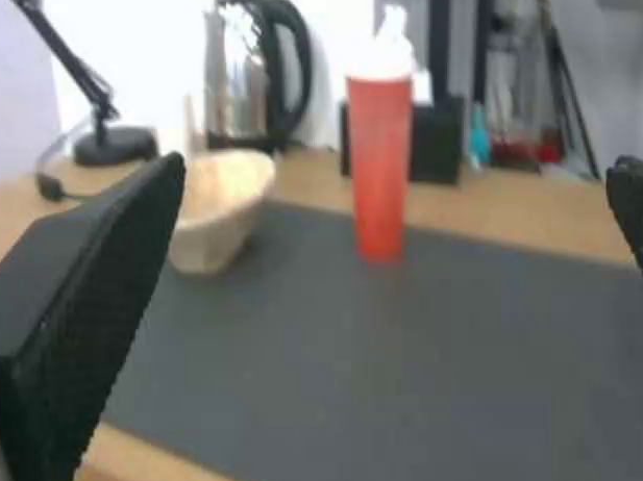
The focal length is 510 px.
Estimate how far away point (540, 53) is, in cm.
281.2
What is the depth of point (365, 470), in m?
0.355
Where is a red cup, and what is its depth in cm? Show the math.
Location: (380, 104)
Endpoints: (352, 169), (408, 168)
Apparent span = √((408 - 352)² + (169 - 168)²) = 56 px
Actual span ≈ 6.5 cm
Distance = focal length × actual span / apparent span = 510 × 6.5 / 56 = 59.2 cm
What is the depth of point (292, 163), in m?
0.936
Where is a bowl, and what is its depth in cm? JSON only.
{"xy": [227, 182], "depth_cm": 70.3}
